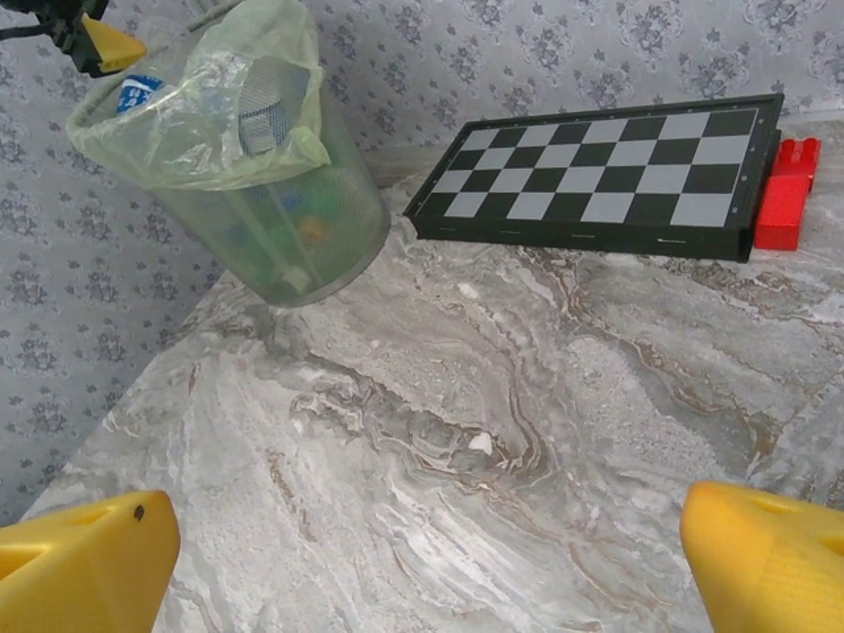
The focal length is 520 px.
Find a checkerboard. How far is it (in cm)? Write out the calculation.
Position in the image: (666, 172)
Endpoints: (411, 206), (765, 173)
Size in pixels = √((765 - 411)² + (206 - 173)²) = 356 px
Physical size ≈ 35.6 cm
Distance = focal length · physical size / size in pixels = 520 · 35.6 / 356 = 52.0 cm
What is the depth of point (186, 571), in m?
0.47
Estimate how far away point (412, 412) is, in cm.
47.6
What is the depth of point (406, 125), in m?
0.81
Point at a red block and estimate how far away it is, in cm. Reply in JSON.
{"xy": [781, 214], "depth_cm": 41.2}
